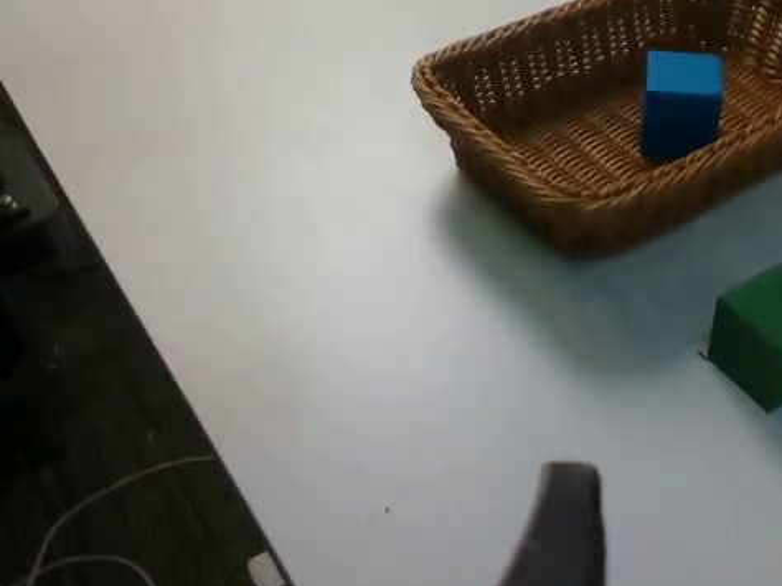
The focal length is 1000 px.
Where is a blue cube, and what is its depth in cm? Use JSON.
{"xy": [683, 80], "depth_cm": 66.0}
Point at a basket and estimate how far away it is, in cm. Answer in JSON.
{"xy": [533, 99], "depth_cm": 72.6}
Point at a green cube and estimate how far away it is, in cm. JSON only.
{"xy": [779, 327], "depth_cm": 51.8}
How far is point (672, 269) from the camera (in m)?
0.625
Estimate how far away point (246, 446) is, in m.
0.523
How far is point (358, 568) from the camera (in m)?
0.473
